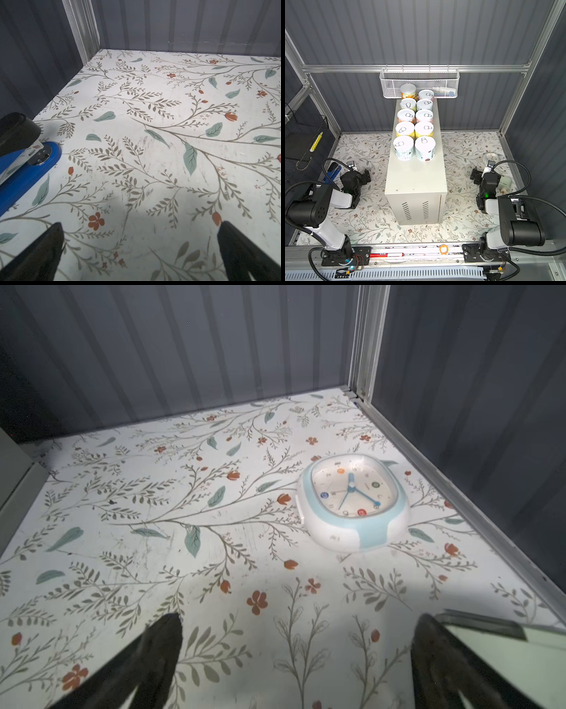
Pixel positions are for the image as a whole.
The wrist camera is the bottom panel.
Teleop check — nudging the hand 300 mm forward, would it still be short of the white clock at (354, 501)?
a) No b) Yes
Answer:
a) No
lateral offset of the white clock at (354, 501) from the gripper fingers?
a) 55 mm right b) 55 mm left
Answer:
a) 55 mm right
